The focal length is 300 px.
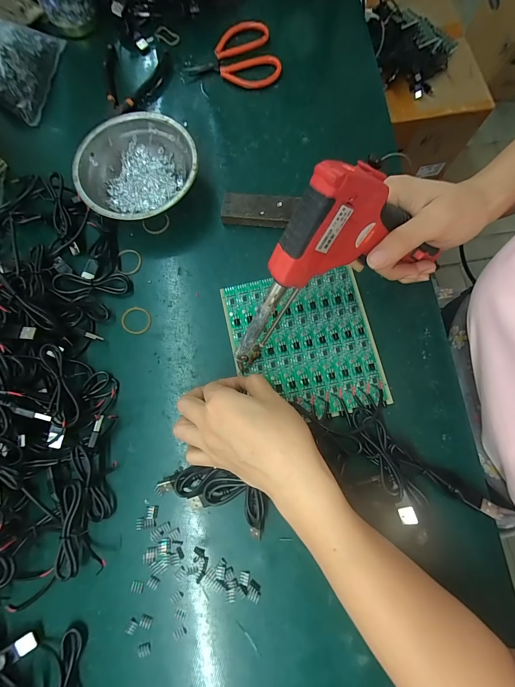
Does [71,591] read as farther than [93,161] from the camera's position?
No

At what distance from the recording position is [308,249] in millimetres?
208

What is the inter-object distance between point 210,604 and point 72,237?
15.09 inches

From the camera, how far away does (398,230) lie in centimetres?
22.3

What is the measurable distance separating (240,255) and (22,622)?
39.5 centimetres

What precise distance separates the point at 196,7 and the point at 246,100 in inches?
6.10

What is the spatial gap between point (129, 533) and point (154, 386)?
5.38 inches

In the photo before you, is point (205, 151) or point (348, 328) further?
point (205, 151)

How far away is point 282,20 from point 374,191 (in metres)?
0.430

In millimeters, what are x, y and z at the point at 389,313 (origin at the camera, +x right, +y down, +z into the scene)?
(137, -31, 317)

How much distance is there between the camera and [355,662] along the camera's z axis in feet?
0.819

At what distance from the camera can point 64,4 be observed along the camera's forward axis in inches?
14.45

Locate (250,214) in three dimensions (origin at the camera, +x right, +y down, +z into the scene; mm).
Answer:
(-7, -138, 330)

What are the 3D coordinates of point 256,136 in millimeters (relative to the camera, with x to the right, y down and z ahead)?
(-1, -244, 364)

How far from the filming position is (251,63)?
1.244ft

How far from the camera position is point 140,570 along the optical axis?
26.8cm

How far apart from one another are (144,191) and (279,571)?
406 millimetres

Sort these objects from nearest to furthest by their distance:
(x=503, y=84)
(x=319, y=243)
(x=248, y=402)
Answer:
1. (x=319, y=243)
2. (x=248, y=402)
3. (x=503, y=84)

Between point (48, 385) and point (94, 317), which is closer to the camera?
point (48, 385)

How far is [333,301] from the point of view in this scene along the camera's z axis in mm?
319

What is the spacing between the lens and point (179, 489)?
0.270 m

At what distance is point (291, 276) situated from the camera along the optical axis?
0.219 metres

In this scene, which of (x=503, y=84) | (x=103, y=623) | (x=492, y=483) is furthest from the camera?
(x=503, y=84)
